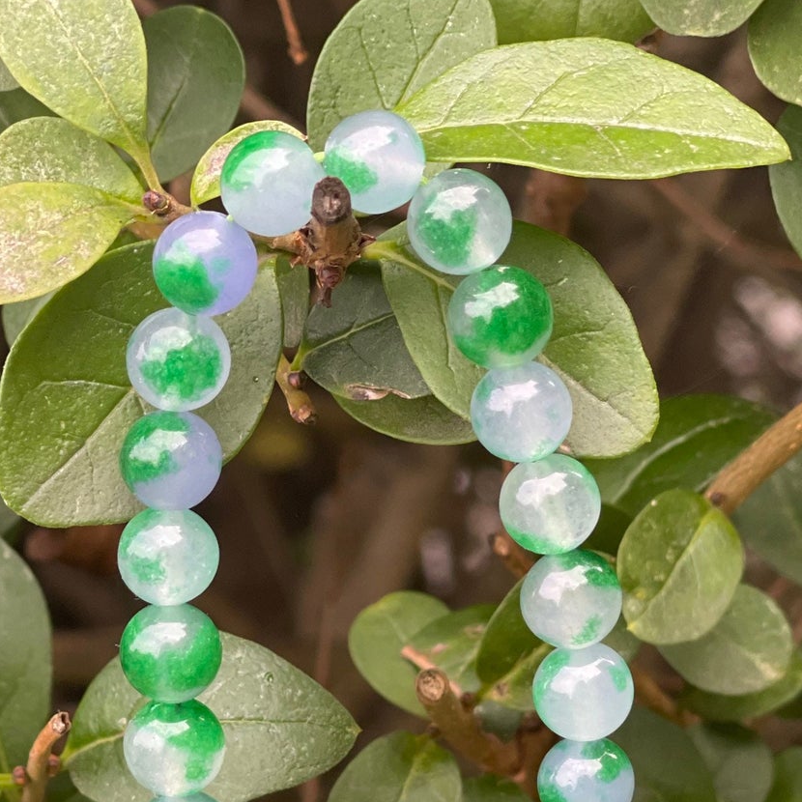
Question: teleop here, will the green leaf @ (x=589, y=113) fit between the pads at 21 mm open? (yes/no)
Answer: Yes

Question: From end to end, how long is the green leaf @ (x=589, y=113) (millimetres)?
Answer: 29

